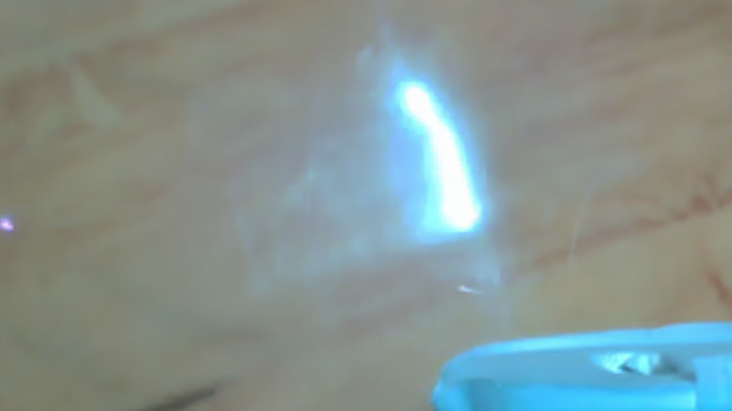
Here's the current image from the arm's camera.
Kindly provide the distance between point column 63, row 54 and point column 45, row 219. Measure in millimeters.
~49 mm.
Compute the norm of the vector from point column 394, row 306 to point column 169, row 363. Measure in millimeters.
~67 mm.
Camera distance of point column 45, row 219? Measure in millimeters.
~303 mm.
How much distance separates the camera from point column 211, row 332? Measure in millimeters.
~297 mm.
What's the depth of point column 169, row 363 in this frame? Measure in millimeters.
~297 mm.
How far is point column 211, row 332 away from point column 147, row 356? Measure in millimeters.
~20 mm.
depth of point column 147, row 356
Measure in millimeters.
~297 mm.
